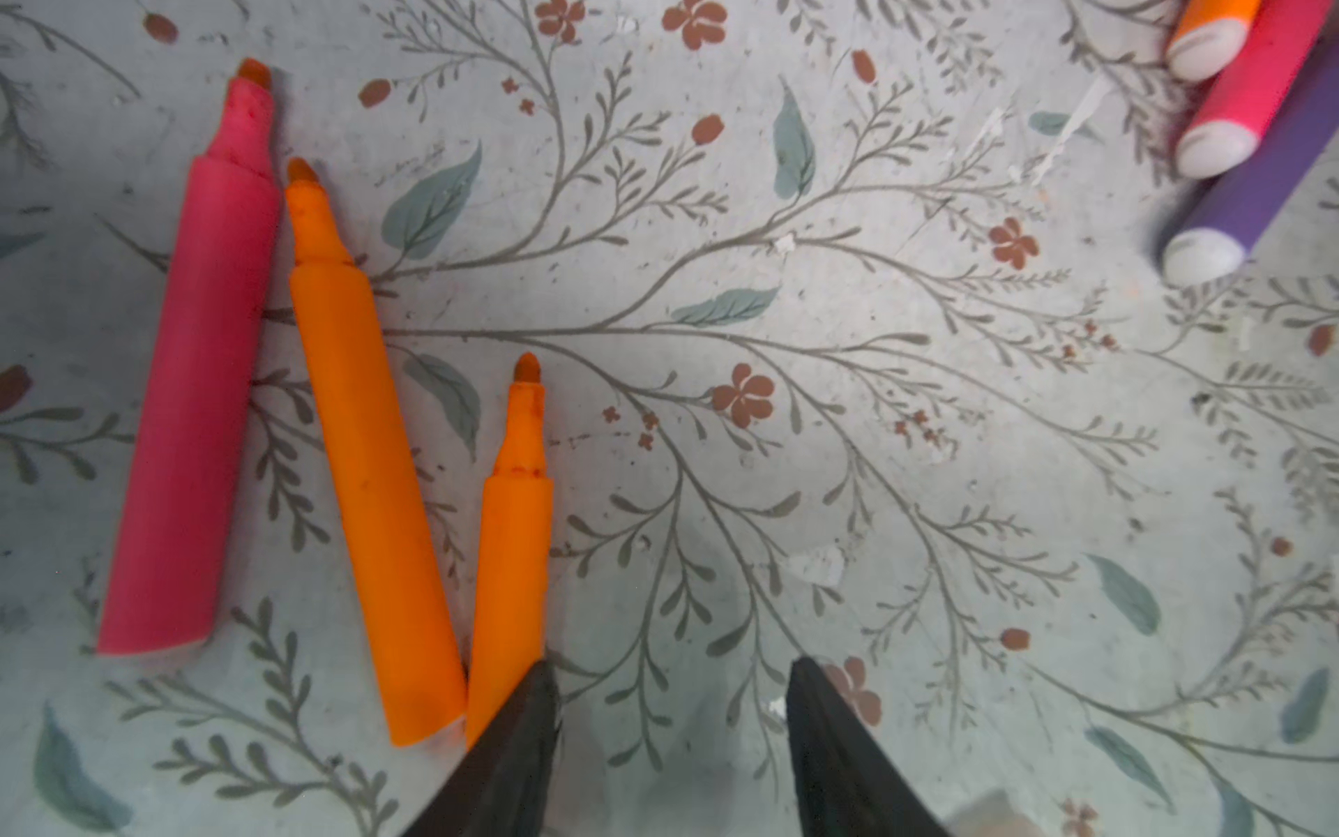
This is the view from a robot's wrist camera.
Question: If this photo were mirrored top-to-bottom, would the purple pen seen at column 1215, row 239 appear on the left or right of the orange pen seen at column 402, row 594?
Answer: right

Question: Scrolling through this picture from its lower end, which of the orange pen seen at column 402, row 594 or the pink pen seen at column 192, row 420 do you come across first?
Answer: the orange pen

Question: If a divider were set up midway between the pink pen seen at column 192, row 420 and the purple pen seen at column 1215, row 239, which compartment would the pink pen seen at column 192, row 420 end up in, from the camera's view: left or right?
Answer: left

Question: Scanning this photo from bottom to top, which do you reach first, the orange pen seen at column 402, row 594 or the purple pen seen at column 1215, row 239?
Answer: the orange pen

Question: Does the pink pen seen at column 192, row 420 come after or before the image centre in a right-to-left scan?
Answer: after

